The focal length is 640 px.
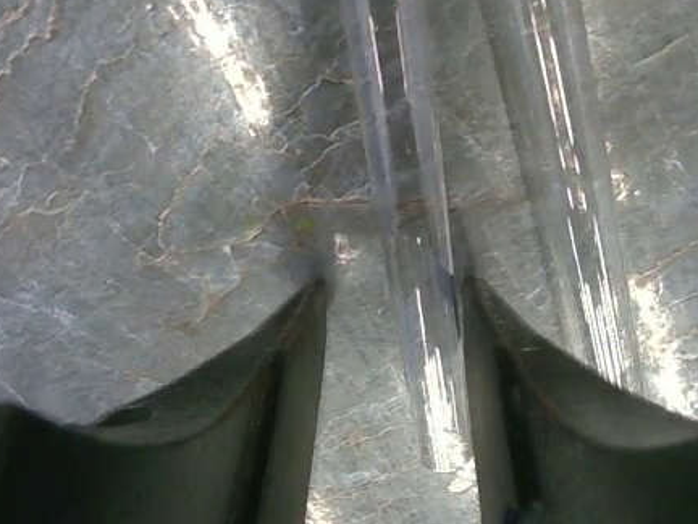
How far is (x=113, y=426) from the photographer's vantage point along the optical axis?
7.3cm

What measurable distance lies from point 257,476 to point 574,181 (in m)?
0.090

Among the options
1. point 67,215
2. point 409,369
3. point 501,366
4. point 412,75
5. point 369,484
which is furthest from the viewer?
point 369,484

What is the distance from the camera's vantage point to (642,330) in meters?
0.155

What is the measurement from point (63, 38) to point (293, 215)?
0.186ft

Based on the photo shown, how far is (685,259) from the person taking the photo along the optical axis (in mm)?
143

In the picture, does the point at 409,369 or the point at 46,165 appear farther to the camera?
the point at 409,369

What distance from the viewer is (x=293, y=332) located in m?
0.110

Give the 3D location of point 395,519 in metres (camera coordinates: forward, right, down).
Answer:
(0.201, 0.015, 0.079)

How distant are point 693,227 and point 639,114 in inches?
1.29

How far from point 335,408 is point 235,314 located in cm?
4.0

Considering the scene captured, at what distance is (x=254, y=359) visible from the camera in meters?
0.099

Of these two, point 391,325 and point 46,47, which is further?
point 391,325

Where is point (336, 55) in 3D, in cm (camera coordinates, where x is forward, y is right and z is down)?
(12.1, -0.2, -4.0)

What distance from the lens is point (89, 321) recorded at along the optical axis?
0.528ft

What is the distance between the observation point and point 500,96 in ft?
0.405

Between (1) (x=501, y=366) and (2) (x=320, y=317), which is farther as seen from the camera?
(2) (x=320, y=317)

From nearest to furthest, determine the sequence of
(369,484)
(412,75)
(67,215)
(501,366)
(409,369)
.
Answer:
(501,366), (412,75), (67,215), (409,369), (369,484)

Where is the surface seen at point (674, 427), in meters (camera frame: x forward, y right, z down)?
(0.064, 0.034, 0.017)

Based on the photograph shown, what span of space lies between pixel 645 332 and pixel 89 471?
0.469 feet

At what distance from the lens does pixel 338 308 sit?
0.155 meters

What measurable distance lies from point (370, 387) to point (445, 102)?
0.080 metres

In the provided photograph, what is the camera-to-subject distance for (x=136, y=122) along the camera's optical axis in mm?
131
